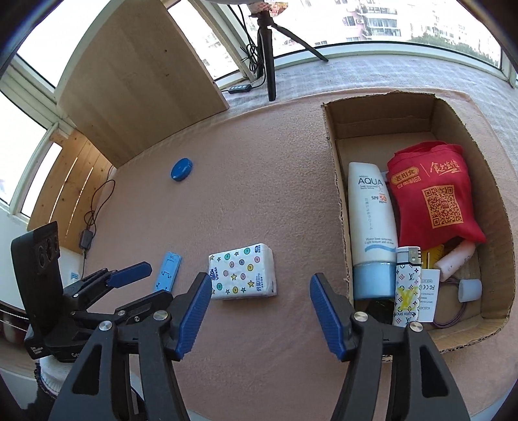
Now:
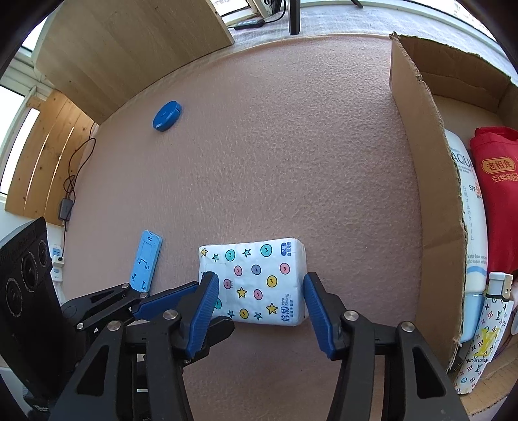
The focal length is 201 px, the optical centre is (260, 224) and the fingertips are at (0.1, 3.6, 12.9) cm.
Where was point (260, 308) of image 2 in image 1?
[244, 284]
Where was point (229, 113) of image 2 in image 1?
[226, 170]
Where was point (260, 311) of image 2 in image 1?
[244, 286]
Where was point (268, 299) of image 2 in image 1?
[248, 278]
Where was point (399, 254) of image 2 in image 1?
[333, 250]
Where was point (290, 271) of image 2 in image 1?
[260, 260]
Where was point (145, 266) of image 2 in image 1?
[168, 276]
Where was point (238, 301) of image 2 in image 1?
[232, 282]
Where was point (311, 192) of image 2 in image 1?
[276, 219]
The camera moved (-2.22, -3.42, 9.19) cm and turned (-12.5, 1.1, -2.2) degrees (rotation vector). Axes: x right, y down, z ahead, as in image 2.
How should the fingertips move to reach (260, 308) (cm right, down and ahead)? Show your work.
In image 1: (244, 284)
Lens distortion: small
With the camera's turn undone = (244, 284) rotated by (12.5, -1.1, 2.2) degrees = (239, 238)
Disparity in y = 238 − 308 = -70 px
Pixels from centre = 238 − 224 = 14 px
Depth = (focal length × move down − pixels from centre × move ahead) / disparity = (201 × (-3.42) − 14 × 9.19) / (-70) = (-687.42 − 128.66) / (-70) = -816.08 / (-70) = 11.7 cm
Right of the camera ≈ 0.0 cm
Down from the camera ≈ 5.2 cm
From the fingertips = (right, down, depth) − fingertips = (0.0, 5.2, 11.7) − (0.1, 3.6, 12.9) = (-0.1, 1.6, -1.2) cm
Between the fingers? maybe
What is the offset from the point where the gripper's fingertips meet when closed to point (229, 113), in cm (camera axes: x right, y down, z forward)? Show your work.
In image 1: (226, 170)
Lens distortion: too large to triangulate
Depth ≈ 19.3 cm
Right of the camera ≈ -3.4 cm
Down from the camera ≈ -12.2 cm
From the fingertips = (right, down, depth) − fingertips = (-3.4, -12.2, 19.3) − (0.1, 3.6, 12.9) = (-3.5, -15.8, 6.4) cm
Between the fingers? no
